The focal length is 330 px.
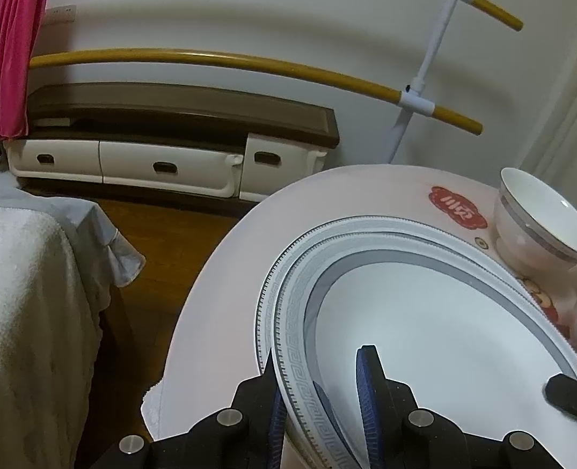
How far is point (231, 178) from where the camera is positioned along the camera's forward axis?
3.865ft

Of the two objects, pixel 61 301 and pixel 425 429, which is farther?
pixel 61 301

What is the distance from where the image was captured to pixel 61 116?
1.042 meters

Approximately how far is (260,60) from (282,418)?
104.6 centimetres

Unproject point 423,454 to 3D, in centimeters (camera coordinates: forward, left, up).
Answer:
(6.3, -3.1, -5.1)

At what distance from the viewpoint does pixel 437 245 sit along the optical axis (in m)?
0.190

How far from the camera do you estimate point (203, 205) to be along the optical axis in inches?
51.75

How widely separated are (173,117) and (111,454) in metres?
1.175

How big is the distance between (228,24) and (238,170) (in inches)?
23.17

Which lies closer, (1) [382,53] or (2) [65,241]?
(2) [65,241]

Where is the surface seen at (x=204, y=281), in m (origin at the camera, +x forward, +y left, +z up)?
(0.216, 0.055, -0.030)

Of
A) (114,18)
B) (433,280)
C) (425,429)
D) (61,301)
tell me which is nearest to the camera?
(425,429)

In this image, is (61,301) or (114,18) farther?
(114,18)

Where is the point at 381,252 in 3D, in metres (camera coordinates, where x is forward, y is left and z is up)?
(0.178, -0.050, -0.009)

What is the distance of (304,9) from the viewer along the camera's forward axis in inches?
41.82

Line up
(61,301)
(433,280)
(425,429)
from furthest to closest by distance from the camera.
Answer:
(61,301) > (433,280) > (425,429)

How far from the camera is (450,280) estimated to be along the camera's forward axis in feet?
0.614

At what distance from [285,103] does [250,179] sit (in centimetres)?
36.4

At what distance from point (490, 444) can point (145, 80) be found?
152.3 cm

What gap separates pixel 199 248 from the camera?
119.6cm

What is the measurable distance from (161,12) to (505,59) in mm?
1389

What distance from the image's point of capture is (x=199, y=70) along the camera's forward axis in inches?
48.36

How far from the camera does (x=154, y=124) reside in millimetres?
1112
